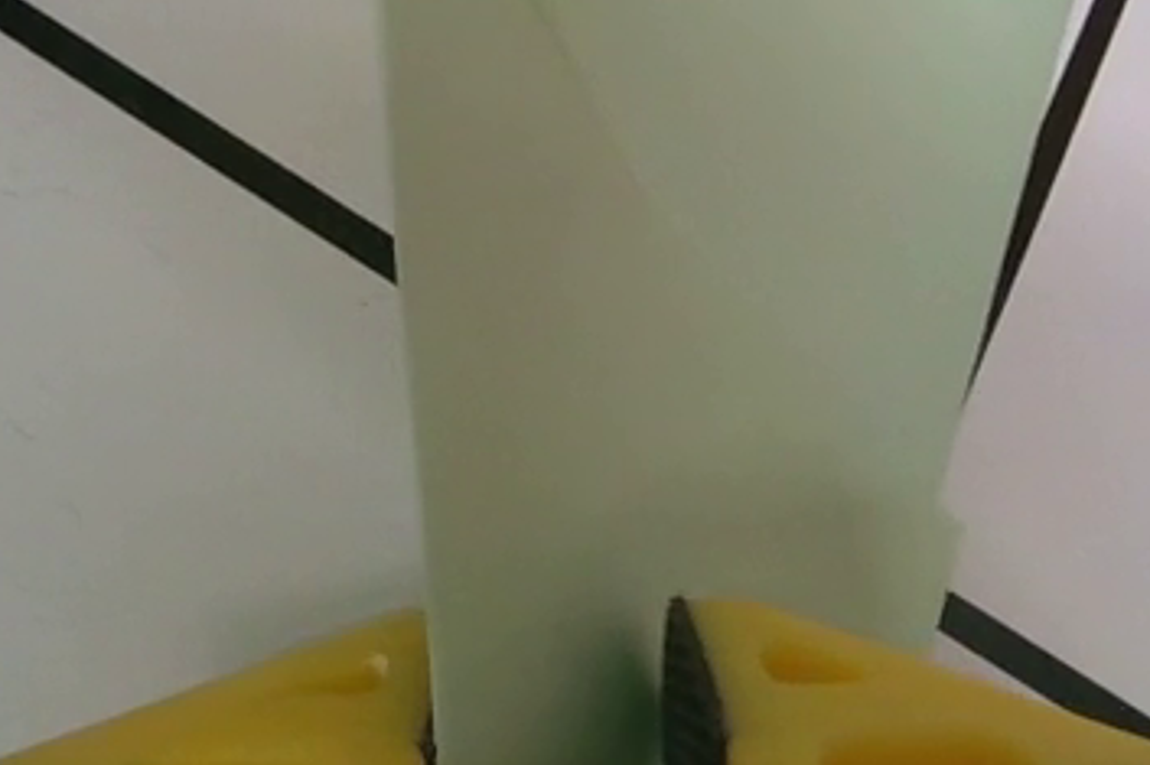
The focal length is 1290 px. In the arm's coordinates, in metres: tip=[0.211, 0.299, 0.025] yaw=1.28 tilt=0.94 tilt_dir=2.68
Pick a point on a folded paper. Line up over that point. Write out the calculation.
Folded paper: pixel (718, 122)
Going straight down, the gripper lands at: (577, 674)
Gap right in the image ~ 0.012 m
Gap up in the image ~ 0.045 m
Image right, in the arm's axes = (cos(yaw), sin(yaw)) = (cos(1.28), sin(1.28)) = (0.287, 0.958)
Image up, in the arm's axes = (-sin(yaw), cos(yaw)) = (-0.958, 0.287)
Move = gap right * image right + gap up * image up = 0.012 * (0.287, 0.958) + 0.045 * (-0.958, 0.287) = (-0.040, 0.024) m
New position = tip + move = (0.211, 0.299) + (-0.040, 0.024) = (0.171, 0.323) m
Length of the move = sqrt((-0.040)**2 + 0.024**2) = 0.047 m
Lined up to begin with (within 0.02 m)? 0.047 >= 0.02, so no
